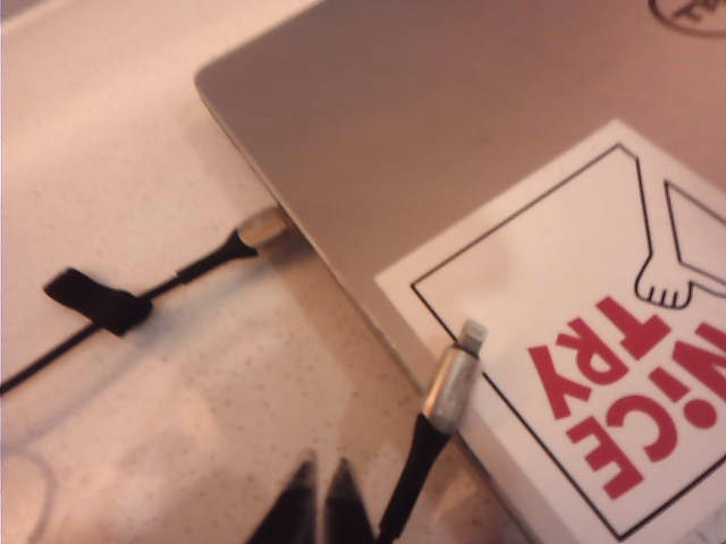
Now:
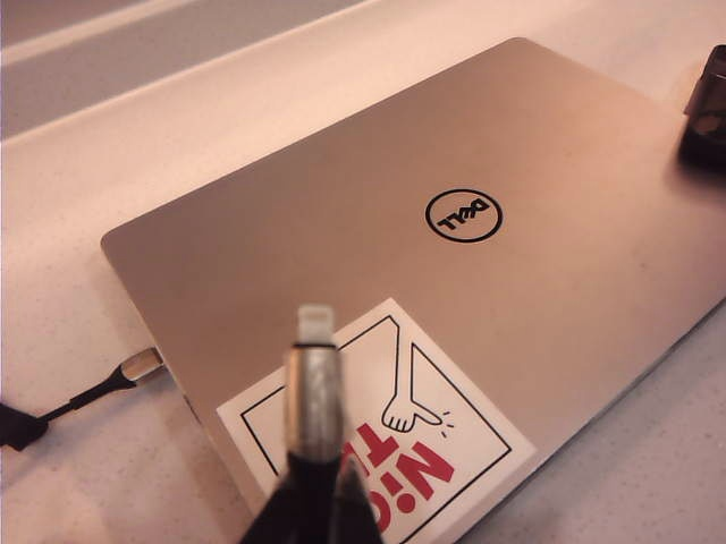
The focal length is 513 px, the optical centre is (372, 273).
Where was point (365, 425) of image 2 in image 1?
[608, 299]
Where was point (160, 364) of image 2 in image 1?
[288, 227]
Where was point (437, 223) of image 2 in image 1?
[671, 15]
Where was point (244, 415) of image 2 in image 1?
[416, 286]
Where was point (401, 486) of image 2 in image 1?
[686, 388]
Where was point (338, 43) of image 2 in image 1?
out of view
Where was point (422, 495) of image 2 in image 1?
[724, 402]
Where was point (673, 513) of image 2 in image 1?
out of view
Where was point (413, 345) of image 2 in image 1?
[667, 183]
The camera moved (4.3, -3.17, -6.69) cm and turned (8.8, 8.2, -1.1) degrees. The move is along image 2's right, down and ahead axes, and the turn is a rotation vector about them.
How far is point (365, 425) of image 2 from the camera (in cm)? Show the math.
Match in image 1: (608, 299)
Lens distortion: small
With the camera's turn undone = (608, 299) rotated by (-8.8, -8.2, 1.1) degrees = (526, 380)
Shift in x = 526 - 365 = 161 px
Pixels from centre = 526 - 372 = 154 px
Depth = (focal length * move right - pixels from centre * move ahead) / shift = (513 * 4.3 - 154 * (-6.69)) / 161 = (2205.9 - (-1030.26)) / 161 = 3236.16 / 161 = 20.1 cm
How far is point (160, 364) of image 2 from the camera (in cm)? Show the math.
Match in image 1: (288, 227)
Lens distortion: small
With the camera's turn undone = (288, 227) rotated by (-8.8, -8.2, 1.1) degrees = (211, 303)
Shift in y = 303 - 364 = -61 px
Pixels from centre = 303 - 273 = 30 px
Depth = (focal length * move down - pixels from centre * move ahead) / shift = (513 * (-3.17) - 30 * (-6.69)) / (-61) = (-1626.21 - (-200.7)) / (-61) = -1425.51 / (-61) = 23.4 cm
